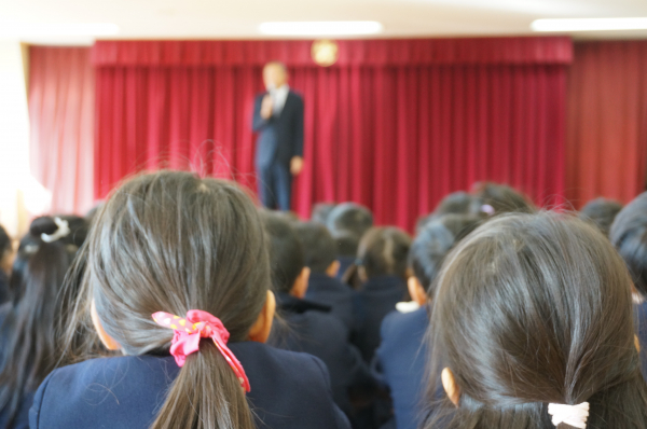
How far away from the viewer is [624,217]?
4.19ft

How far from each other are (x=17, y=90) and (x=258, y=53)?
239 centimetres

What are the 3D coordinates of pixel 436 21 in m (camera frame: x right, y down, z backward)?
(0.91, -1.57, -4.62)

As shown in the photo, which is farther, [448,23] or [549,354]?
[448,23]

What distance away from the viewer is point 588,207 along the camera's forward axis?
217cm

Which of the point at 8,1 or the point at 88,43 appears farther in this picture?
the point at 88,43

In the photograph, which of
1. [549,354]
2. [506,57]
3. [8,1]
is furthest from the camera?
[506,57]

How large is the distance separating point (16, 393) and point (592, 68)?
5.42 m

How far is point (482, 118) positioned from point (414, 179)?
838 mm

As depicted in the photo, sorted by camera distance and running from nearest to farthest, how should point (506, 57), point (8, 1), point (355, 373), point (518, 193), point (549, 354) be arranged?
point (549, 354), point (355, 373), point (518, 193), point (8, 1), point (506, 57)

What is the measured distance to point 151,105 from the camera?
549 cm

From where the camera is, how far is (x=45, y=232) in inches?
50.2

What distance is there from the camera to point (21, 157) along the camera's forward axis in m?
5.60

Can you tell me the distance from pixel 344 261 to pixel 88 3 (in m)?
3.27

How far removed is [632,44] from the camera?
514 centimetres

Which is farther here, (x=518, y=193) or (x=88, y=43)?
(x=88, y=43)

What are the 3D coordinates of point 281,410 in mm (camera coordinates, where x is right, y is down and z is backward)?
(-56, 266, -774)

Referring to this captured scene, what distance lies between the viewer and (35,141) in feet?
18.7

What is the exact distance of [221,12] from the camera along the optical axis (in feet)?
14.5

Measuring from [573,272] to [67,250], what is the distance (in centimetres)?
100

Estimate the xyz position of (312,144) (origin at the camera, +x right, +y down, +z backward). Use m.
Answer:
(-0.11, -0.66, -5.41)

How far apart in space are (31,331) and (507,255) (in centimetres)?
93

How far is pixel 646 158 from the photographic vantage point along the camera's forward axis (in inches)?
208
